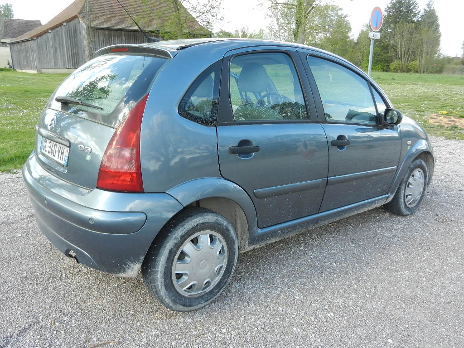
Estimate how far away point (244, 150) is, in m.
2.185
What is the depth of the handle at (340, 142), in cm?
279.6
